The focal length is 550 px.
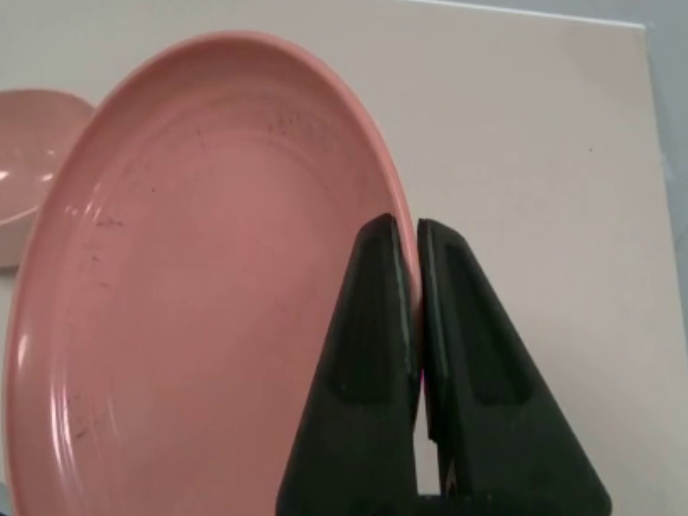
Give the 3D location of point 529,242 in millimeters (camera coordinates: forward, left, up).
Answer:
(414, -141, 12)

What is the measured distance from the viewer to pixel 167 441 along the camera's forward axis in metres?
0.167

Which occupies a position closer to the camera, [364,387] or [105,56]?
[364,387]

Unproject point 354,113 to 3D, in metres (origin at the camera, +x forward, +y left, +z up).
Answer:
(0.120, -0.002, 0.032)

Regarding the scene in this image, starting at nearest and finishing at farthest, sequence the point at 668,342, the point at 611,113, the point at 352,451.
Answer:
the point at 352,451 → the point at 668,342 → the point at 611,113

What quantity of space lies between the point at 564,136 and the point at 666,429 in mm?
277

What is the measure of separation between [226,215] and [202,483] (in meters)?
0.076

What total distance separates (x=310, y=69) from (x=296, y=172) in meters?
0.028

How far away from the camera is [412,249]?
10.2 centimetres

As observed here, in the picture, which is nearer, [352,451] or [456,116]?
[352,451]

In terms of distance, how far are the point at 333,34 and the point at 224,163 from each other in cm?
50.2

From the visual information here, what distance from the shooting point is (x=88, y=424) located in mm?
181

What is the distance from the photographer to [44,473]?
0.577ft

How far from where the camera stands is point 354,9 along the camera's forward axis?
0.636m

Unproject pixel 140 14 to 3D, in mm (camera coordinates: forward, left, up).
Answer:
(661, 243, 293)

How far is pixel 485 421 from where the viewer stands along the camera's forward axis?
0.245ft

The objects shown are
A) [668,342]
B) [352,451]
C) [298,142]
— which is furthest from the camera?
[668,342]

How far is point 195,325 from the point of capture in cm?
17.0

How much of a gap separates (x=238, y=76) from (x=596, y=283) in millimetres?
320

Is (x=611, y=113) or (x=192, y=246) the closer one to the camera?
(x=192, y=246)

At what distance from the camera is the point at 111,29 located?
0.641 meters

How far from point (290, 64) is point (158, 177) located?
6.5cm

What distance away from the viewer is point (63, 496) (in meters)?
0.173
